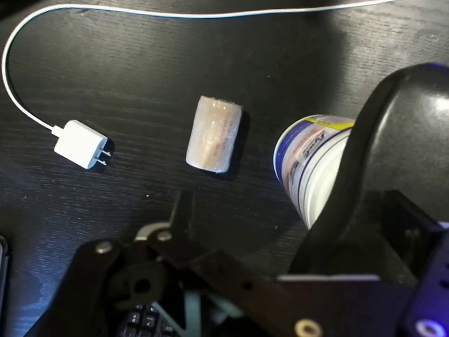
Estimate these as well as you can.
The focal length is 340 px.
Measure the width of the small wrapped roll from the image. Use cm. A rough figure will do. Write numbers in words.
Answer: Five centimetres
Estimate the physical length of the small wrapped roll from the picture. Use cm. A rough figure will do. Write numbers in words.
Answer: Eight centimetres
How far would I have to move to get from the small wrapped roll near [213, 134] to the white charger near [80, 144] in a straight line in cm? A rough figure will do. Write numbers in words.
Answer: Sixteen centimetres
